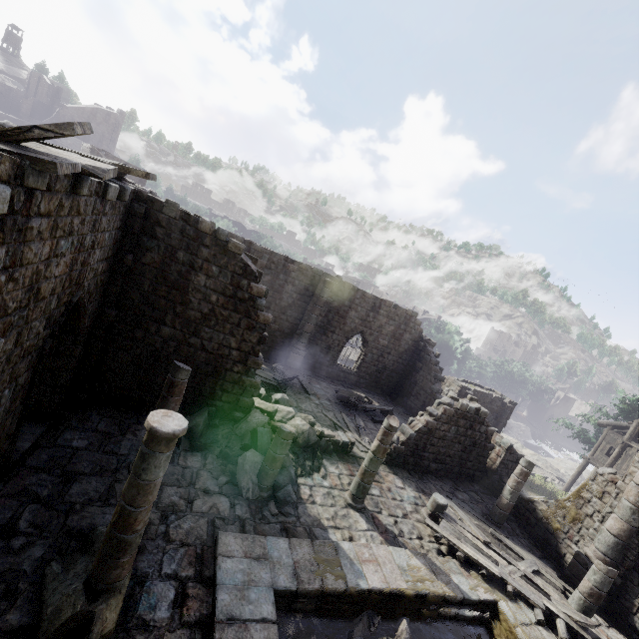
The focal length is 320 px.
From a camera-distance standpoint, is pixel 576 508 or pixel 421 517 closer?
pixel 421 517

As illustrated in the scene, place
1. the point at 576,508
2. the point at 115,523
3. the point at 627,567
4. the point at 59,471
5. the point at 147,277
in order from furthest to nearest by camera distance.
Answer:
1. the point at 576,508
2. the point at 627,567
3. the point at 147,277
4. the point at 59,471
5. the point at 115,523

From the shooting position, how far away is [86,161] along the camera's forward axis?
5.84 meters

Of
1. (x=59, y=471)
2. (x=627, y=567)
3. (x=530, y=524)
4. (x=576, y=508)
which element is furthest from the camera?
(x=530, y=524)

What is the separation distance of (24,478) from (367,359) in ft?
65.0

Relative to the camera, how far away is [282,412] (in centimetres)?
1314

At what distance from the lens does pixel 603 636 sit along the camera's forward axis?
10.3m

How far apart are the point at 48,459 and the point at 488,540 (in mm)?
13970

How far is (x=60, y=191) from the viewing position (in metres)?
5.38

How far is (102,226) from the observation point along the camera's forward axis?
761cm

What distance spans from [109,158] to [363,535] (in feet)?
144

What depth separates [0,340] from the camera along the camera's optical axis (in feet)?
16.8

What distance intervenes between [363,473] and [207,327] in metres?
7.29

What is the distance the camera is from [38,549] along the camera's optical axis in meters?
6.19

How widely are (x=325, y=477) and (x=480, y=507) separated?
8201 mm

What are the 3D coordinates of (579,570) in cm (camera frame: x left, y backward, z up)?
(-959, -1178, -926)

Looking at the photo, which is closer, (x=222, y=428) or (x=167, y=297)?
(x=167, y=297)

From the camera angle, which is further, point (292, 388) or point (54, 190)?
point (292, 388)

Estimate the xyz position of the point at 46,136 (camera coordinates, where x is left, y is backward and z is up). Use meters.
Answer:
(3.87, -4.53, 2.60)

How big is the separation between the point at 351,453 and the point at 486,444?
24.2ft

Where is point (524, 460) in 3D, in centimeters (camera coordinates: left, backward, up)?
(-837, -1303, -576)

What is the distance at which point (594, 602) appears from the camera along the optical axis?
32.6 ft

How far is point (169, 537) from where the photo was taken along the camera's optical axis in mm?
7406
